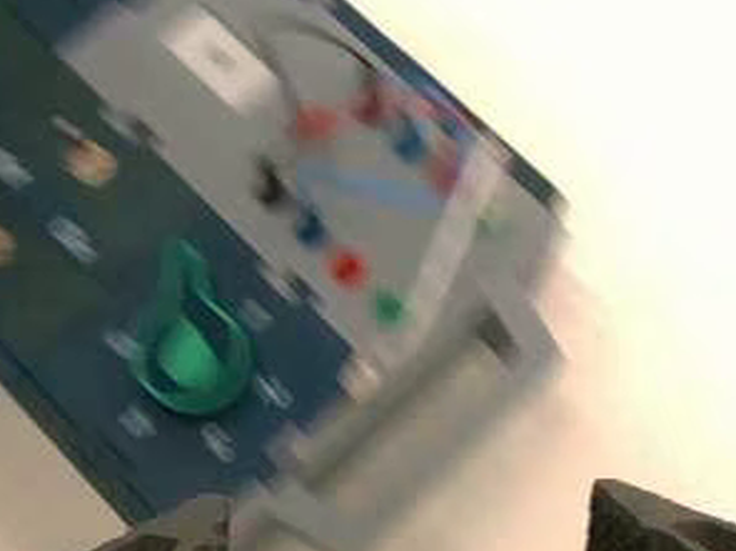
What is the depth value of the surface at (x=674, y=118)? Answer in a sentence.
The camera sees the surface at (x=674, y=118) at a depth of 55.9 centimetres.

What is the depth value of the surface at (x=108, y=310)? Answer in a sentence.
The camera sees the surface at (x=108, y=310) at a depth of 42.9 centimetres.

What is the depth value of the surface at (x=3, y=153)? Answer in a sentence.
The camera sees the surface at (x=3, y=153) at a depth of 45.2 centimetres.

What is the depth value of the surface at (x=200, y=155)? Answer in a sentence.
The camera sees the surface at (x=200, y=155) at a depth of 45.4 centimetres.

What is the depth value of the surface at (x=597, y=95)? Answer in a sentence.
The camera sees the surface at (x=597, y=95) at a depth of 56.3 centimetres.

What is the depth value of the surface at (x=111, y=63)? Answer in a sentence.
The camera sees the surface at (x=111, y=63) at a depth of 46.8 centimetres.

